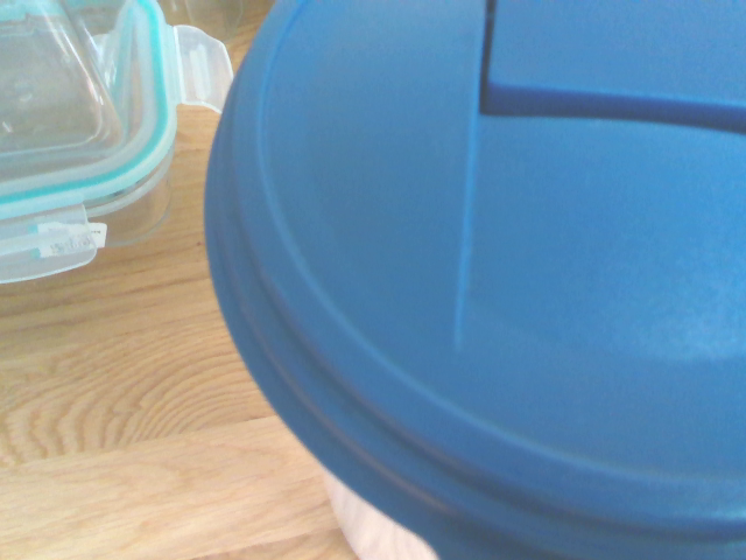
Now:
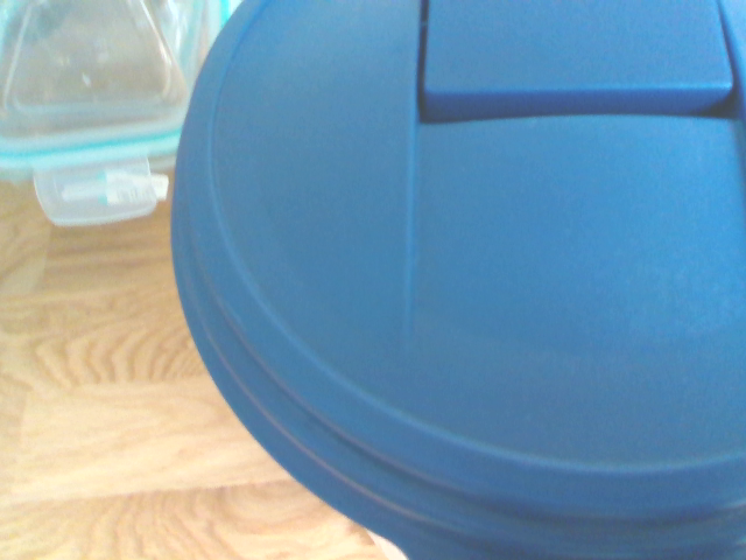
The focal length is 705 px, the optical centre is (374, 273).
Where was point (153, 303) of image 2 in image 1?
[100, 363]
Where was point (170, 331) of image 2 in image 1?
[121, 392]
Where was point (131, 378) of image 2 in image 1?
[81, 449]
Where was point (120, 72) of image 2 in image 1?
[45, 116]
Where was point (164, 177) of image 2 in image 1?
[102, 225]
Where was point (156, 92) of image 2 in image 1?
[88, 134]
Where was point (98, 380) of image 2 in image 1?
[45, 455]
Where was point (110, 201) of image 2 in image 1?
[43, 254]
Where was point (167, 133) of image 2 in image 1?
[104, 176]
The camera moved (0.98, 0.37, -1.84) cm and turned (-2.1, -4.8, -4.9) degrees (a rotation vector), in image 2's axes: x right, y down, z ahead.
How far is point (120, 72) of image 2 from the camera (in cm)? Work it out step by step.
Match in image 1: (45, 116)
Lens distortion: small
Corrected for the turn = (45, 116) rotated by (2.1, 4.8, 4.9) degrees = (127, 70)
Disparity in x = 127 - 120 = 7 px, too small to triangulate
Estimated depth ≈ 34.0 cm
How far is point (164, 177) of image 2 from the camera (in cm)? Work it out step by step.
Match in image 1: (102, 225)
Lens distortion: small
Corrected for the turn = (102, 225) rotated by (2.1, 4.8, 4.9) degrees = (173, 181)
Disparity in x = 173 - 164 = 9 px, too small to triangulate
Estimated depth ≈ 33.7 cm
